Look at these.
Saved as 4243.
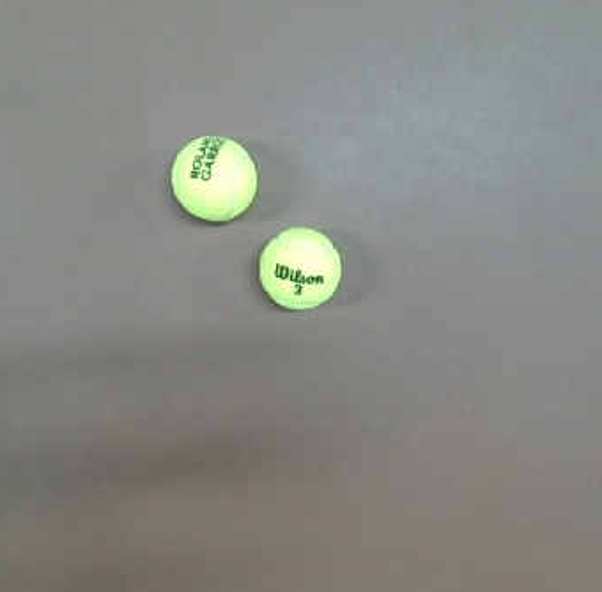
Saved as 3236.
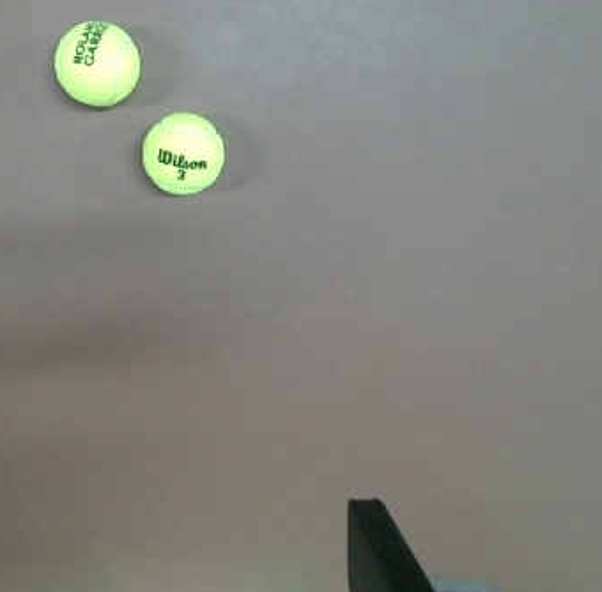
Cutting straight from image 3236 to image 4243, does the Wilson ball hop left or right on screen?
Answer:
right
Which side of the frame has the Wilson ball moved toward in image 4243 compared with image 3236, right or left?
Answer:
right
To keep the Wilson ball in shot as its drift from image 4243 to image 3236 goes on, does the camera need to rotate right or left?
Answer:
left
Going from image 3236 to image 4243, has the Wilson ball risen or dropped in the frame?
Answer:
dropped
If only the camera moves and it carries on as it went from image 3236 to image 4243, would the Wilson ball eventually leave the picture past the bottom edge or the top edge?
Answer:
the bottom edge
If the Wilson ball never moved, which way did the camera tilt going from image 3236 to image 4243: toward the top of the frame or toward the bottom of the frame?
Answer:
toward the top of the frame
